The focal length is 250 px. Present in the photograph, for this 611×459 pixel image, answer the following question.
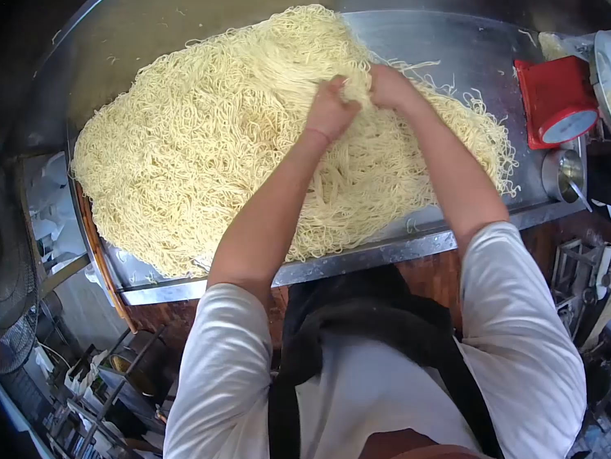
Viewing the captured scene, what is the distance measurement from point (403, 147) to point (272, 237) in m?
0.302

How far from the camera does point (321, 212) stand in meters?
0.512

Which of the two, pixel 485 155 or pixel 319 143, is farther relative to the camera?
pixel 485 155

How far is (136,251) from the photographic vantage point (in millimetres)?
607

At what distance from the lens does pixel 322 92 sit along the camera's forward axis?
36.9 cm

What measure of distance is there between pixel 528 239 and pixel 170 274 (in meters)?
2.373

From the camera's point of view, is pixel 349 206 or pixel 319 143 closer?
pixel 319 143

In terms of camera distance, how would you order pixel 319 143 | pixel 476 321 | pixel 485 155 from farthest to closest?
1. pixel 485 155
2. pixel 319 143
3. pixel 476 321

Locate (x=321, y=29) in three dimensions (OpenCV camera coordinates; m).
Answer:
(0.013, -0.382, 0.373)

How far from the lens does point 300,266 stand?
0.574 meters

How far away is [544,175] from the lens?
466mm

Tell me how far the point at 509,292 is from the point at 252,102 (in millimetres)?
531

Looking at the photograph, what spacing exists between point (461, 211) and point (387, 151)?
0.196 m

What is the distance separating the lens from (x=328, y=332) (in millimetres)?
302

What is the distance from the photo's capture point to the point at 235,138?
0.461m

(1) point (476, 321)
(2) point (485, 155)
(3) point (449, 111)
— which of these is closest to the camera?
(1) point (476, 321)

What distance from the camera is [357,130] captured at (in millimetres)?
416

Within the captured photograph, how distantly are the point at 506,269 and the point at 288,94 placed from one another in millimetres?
466

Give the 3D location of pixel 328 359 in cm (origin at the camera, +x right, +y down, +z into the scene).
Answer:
(2.0, 13.8, 24.3)

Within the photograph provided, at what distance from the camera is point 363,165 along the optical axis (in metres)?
0.456

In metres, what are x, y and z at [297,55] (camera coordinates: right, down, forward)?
(-0.028, -0.320, 0.388)

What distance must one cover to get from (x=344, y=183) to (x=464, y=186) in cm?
22.6
